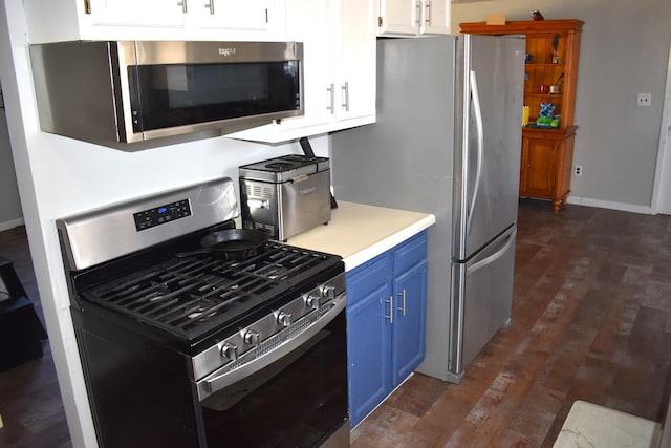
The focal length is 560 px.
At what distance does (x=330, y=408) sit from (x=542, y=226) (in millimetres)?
3835

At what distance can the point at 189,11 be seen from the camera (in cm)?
173

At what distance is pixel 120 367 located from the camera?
182cm

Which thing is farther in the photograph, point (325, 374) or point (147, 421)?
point (325, 374)

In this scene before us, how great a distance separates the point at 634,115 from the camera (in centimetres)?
561

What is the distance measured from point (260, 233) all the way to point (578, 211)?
460cm

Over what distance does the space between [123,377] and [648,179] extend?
217 inches

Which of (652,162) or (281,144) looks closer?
(281,144)

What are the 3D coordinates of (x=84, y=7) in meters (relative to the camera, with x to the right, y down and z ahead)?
(-0.66, -0.57, 1.49)

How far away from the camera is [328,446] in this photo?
2203 mm

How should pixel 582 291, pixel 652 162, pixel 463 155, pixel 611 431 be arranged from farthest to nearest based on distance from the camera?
1. pixel 652 162
2. pixel 582 291
3. pixel 463 155
4. pixel 611 431

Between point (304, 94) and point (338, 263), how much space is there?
2.23ft

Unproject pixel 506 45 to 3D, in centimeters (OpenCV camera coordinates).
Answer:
(85, -89, 280)

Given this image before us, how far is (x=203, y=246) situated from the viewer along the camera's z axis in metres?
2.14

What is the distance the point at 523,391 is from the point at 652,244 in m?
2.76

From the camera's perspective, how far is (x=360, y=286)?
7.61 ft

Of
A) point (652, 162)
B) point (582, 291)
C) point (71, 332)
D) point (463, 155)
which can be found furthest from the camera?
point (652, 162)

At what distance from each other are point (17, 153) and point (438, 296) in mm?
1943

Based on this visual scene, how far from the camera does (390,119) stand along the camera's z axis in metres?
2.74

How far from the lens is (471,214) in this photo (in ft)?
8.87

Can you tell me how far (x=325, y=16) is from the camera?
230cm

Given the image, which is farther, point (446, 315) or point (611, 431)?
point (446, 315)

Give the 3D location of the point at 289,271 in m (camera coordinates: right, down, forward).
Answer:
(-0.16, 0.17, 2.02)
